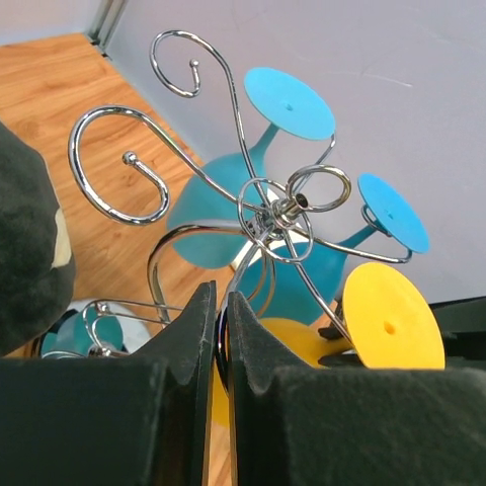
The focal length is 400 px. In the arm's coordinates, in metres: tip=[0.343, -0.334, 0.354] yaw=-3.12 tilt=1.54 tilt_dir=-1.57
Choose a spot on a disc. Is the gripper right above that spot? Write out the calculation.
Disc: at (281, 98)
Spot straight below the gripper: (30, 446)
Error right in the image: about 0.050 m
Error up in the image: about 0.186 m
Image right, in the arm's axes = (cos(yaw), sin(yaw)) = (cos(-3.12), sin(-3.12)) = (-1.000, -0.022)
Image up, in the arm's axes = (-sin(yaw), cos(yaw)) = (0.022, -1.000)
Move = error right * image right + error up * image up = 0.050 * (-1.000, -0.022) + 0.186 * (0.022, -1.000) = (-0.046, -0.187) m
Target = tip + move = (0.343, -0.334) + (-0.046, -0.187) = (0.297, -0.521) m
Length of the move = sqrt((-0.046)^2 + (-0.187)^2) = 0.193 m
Lined up (within 0.02 m)? 0.193 >= 0.02, so no
